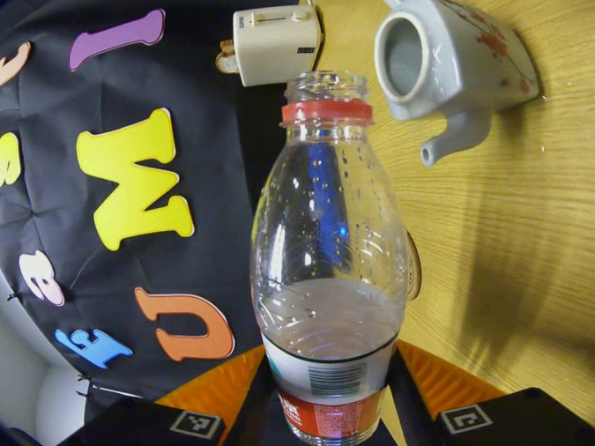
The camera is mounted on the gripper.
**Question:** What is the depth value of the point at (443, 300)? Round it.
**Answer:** About 9 in

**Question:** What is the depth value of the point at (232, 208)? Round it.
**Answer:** About 26 in

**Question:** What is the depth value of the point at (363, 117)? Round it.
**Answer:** About 3 in

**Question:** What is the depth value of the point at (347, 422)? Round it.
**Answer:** About 4 in

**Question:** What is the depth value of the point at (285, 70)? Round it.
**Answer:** About 16 in

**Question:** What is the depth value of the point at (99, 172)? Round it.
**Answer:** About 24 in

